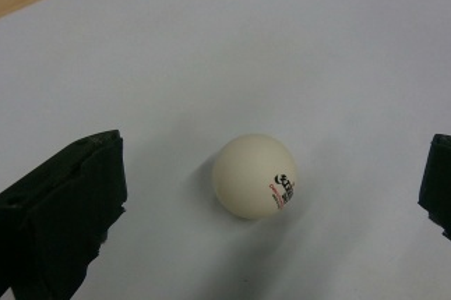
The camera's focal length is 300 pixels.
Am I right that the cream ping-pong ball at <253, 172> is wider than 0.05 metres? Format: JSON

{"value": false}

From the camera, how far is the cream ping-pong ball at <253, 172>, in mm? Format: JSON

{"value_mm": 129}

